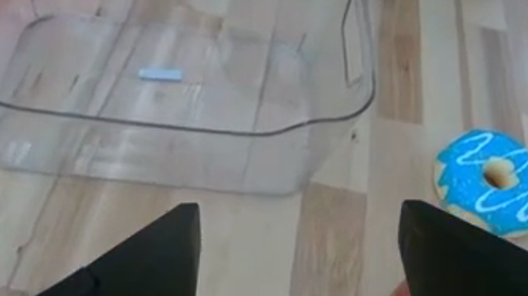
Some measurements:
Measured at the fingertips, my distance to the donut located at (490, 178) is 30.6 cm.
